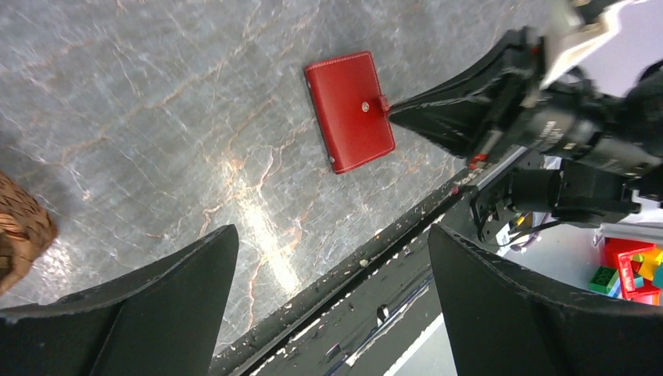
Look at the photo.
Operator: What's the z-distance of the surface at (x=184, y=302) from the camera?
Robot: 95 millimetres.
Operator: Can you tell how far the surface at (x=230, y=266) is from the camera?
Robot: 137 millimetres.
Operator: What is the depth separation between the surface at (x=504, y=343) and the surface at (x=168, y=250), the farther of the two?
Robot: 176 millimetres.
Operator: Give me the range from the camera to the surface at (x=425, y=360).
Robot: 426 millimetres.
